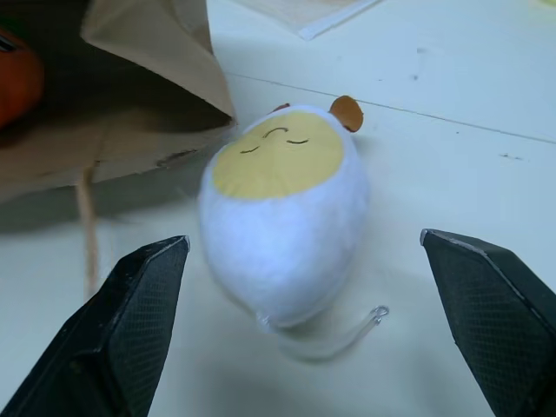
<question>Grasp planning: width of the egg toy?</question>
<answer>Approx. 6.6 cm.</answer>
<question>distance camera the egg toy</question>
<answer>Approx. 11.3 cm.</answer>
